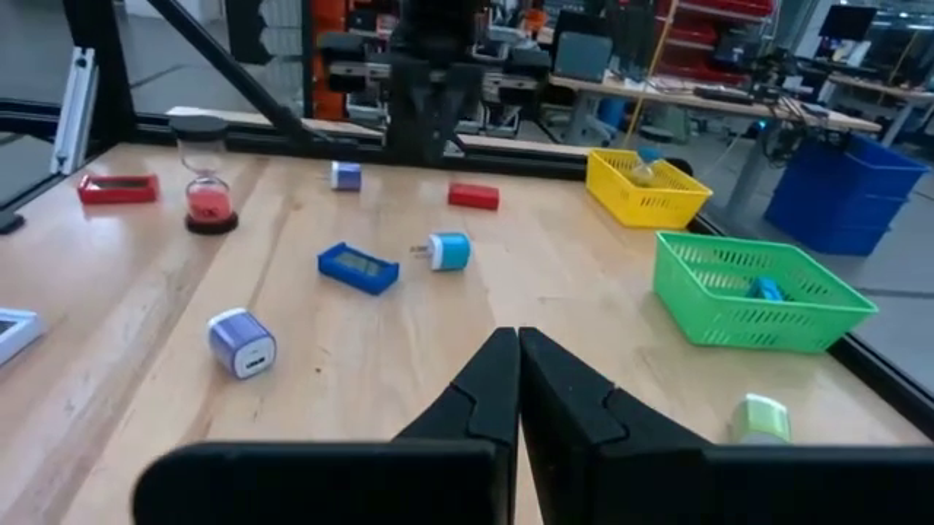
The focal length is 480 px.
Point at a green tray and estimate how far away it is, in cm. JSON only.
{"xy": [708, 267], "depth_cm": 46.9}
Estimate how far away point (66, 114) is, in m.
0.508
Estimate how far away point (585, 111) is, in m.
2.507
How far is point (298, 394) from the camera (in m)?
0.294
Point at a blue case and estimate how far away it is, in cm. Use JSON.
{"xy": [352, 267], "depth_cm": 40.0}
